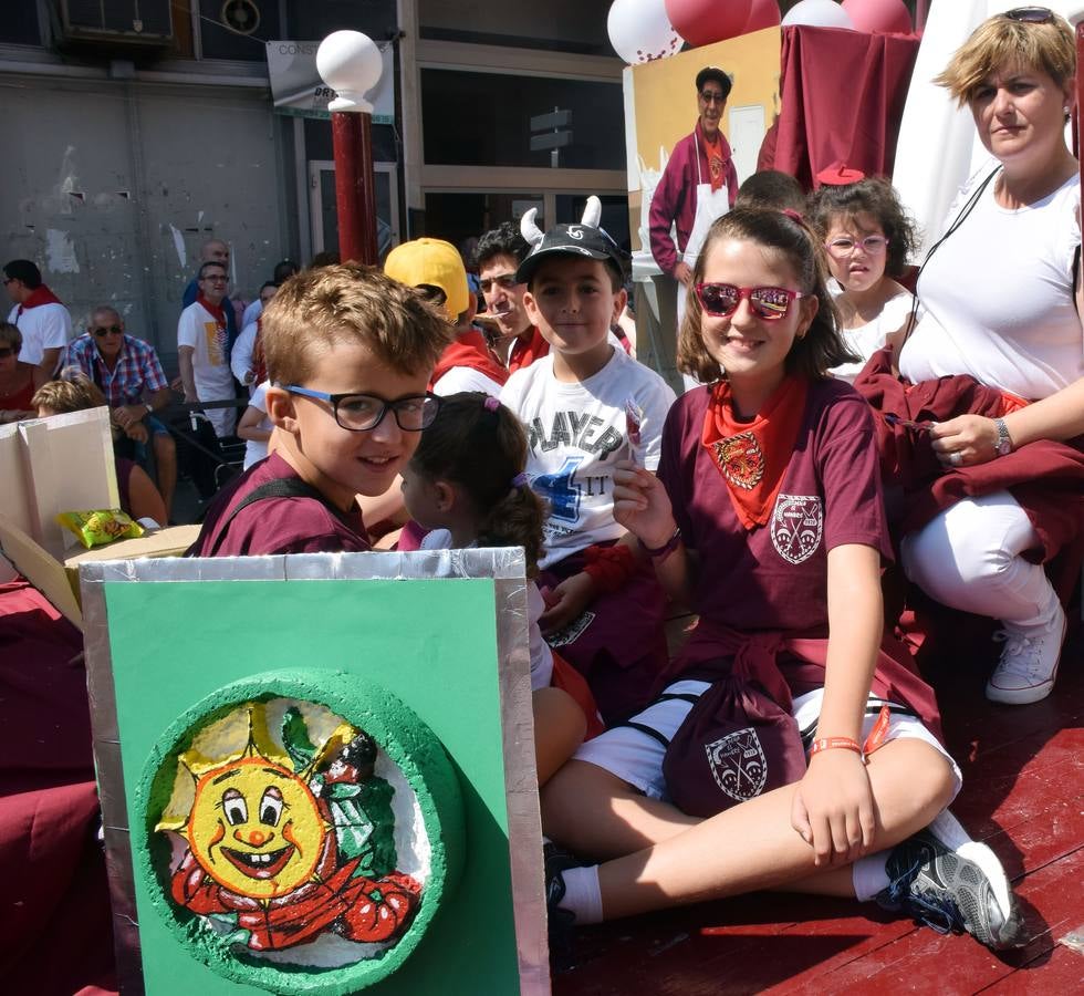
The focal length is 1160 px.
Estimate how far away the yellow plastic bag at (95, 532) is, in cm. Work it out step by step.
Endpoints: (63, 528), (139, 522)
Actual span: about 19.8 cm
Apparent span = sqrt((139 - 63)^2 + (528 - 522)^2) = 76 px
Depth = focal length * actual span / apparent span = 1160 * 19.8 / 76 = 302.2 cm
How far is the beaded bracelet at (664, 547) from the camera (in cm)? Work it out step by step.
Endpoints: (644, 550), (681, 534)
Actual span: about 8.0 cm
Apparent span = sqrt((681 - 644)^2 + (550 - 534)^2) = 40 px
Depth = focal length * actual span / apparent span = 1160 * 8.0 / 40 = 232.0 cm
